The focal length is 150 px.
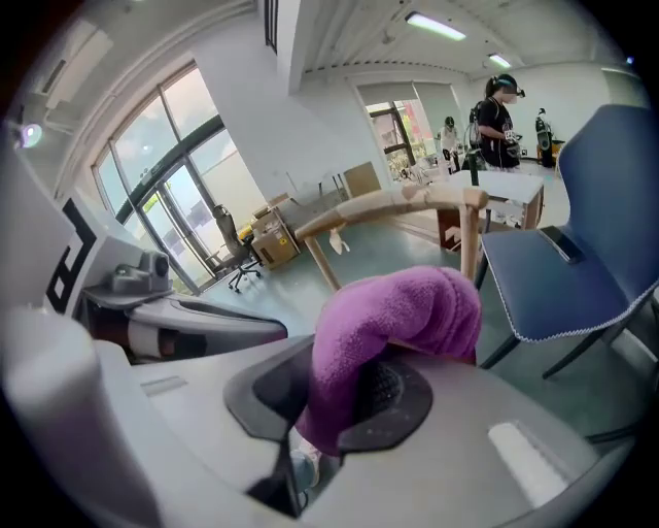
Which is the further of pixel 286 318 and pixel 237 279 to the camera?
pixel 237 279

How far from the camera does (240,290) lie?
2.040 meters

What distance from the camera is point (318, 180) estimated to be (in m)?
2.465

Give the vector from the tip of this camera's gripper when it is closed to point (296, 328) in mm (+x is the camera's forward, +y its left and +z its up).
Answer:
(961, 259, -431)

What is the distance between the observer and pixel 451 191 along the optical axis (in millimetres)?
184

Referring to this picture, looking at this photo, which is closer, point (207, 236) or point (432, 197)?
point (432, 197)

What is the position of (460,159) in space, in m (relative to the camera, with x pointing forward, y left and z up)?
(2.551, -2.920, 2.338)

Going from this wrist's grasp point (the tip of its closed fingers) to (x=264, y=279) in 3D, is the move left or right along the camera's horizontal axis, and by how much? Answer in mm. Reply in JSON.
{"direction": "left", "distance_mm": 907}

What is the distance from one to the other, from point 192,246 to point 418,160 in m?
5.302

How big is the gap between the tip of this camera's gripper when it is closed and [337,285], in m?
0.348

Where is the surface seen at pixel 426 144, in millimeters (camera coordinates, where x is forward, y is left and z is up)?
(2927, -2306, 2866)

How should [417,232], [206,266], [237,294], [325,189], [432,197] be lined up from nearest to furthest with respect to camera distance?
[432,197] → [417,232] → [237,294] → [325,189] → [206,266]

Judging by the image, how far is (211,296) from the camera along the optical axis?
2.431 m

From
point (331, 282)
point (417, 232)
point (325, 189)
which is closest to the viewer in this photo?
point (331, 282)

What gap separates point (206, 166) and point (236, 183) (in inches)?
27.57

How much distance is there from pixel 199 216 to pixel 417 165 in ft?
15.304

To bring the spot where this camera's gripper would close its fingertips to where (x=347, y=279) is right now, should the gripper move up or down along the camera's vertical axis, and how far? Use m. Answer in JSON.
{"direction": "down", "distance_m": 0.091}

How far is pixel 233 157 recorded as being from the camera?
7.143ft

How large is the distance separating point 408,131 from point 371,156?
1.451 m

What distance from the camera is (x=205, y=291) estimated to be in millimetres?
2870

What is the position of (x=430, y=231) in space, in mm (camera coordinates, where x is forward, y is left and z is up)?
(1397, -988, 306)

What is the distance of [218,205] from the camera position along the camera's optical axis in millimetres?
1774

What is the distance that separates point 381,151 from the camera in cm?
252.7

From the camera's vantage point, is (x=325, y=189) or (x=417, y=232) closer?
(x=417, y=232)

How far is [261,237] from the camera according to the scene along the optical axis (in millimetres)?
1938

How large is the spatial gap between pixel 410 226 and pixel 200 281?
4.093m

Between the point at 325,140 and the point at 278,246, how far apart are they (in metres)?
1.951
